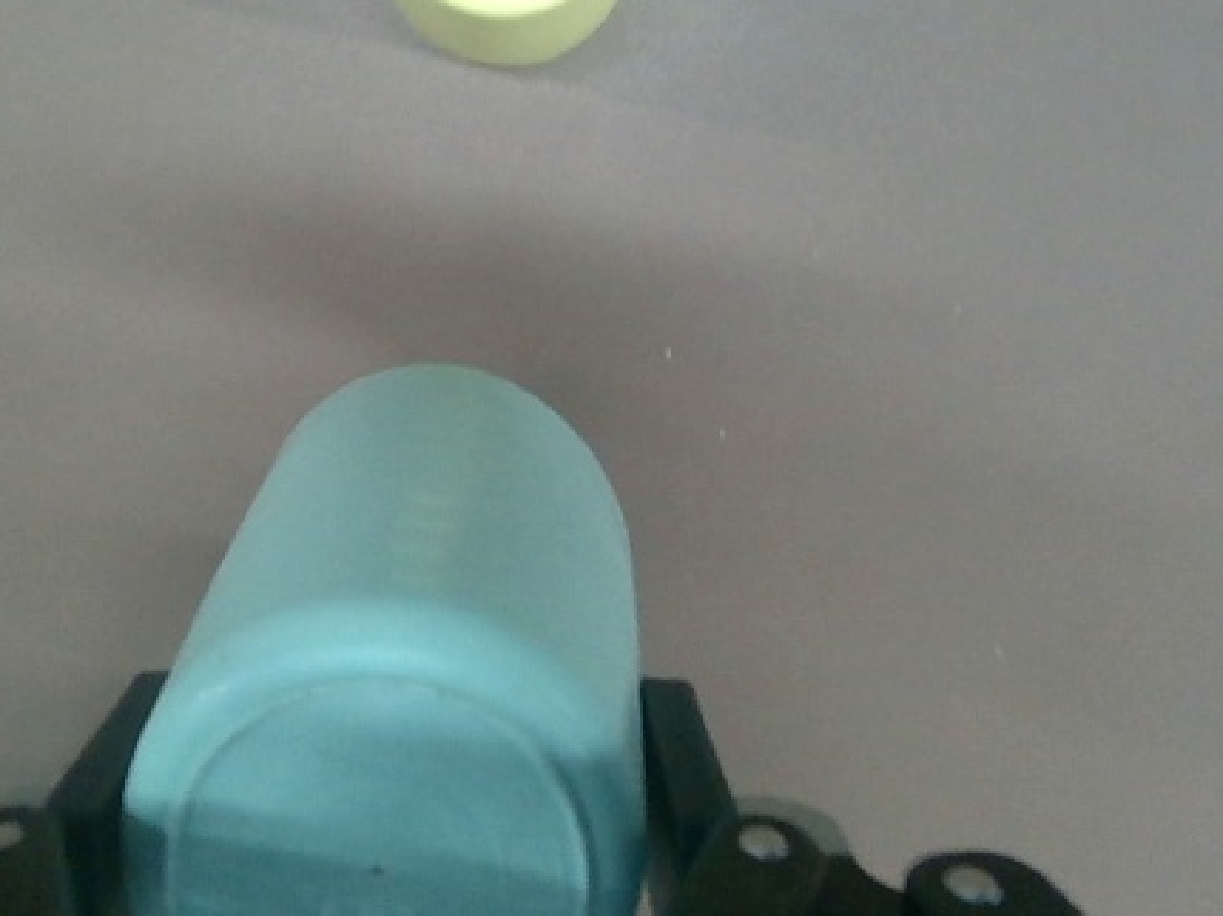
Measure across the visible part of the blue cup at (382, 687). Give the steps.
Real size ≈ 5.2 cm
Endpoints: (166, 687), (635, 687)
Size in the image = 635 - 166 = 469 px
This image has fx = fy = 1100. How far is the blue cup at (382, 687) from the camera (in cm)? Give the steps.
Distance = focal length * real size / size in the image = 1100 * 5.2 / 469 = 12.2 cm
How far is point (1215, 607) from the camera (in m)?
0.362
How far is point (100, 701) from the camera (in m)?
0.377
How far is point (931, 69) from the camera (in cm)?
32.7
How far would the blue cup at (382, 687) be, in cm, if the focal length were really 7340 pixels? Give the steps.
Distance = focal length * real size / size in the image = 7340 * 5.2 / 469 = 81.4 cm
